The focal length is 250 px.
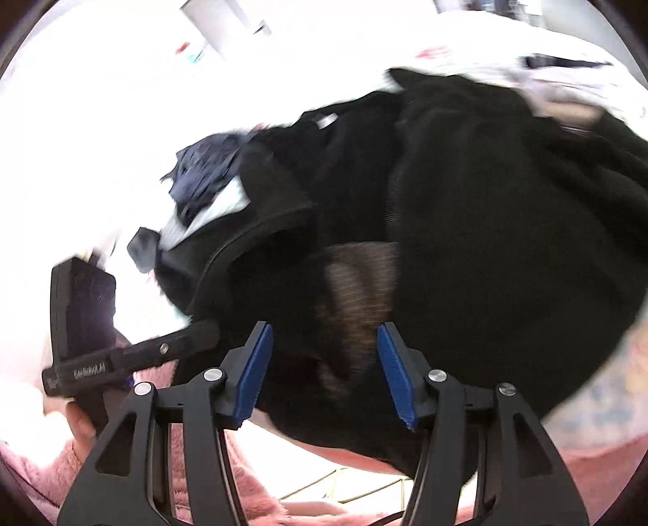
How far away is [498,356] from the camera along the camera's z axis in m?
0.153

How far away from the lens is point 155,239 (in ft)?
1.572

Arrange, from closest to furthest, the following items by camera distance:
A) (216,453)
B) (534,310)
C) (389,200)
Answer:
1. (216,453)
2. (534,310)
3. (389,200)

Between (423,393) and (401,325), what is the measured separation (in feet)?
0.451

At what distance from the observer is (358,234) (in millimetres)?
291

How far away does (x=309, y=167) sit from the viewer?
415 millimetres

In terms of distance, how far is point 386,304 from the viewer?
0.220 m

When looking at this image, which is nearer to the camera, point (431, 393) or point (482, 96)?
point (431, 393)

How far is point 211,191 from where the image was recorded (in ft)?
1.816

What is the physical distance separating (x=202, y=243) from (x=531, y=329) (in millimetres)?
448

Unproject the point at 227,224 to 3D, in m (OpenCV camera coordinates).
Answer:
(-0.152, -0.074, 0.374)

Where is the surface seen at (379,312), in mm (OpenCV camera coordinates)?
(51, 38, 217)

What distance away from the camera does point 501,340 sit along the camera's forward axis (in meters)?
0.158

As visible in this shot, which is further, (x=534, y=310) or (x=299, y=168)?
(x=299, y=168)

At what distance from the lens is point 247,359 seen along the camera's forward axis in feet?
0.300

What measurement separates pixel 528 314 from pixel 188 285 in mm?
463

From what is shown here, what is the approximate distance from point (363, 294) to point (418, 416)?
16.5 cm
